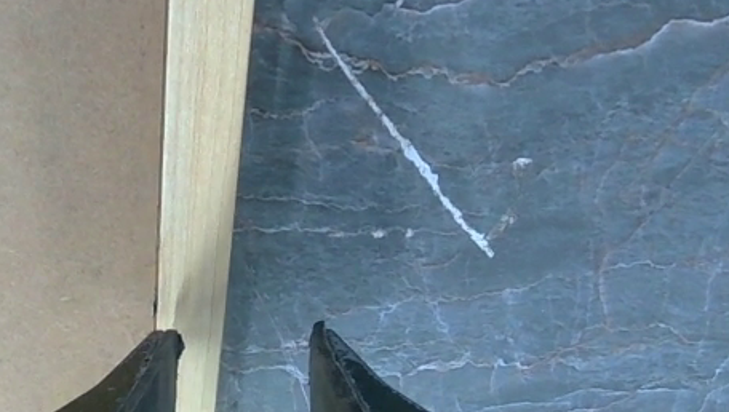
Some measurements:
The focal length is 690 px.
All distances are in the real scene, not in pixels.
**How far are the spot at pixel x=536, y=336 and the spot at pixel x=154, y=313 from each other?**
9.7 centimeters

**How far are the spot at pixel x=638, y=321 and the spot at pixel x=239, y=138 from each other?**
11.3 centimeters

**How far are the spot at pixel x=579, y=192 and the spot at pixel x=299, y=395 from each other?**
8.6 centimeters

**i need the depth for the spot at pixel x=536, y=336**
18.4 centimeters

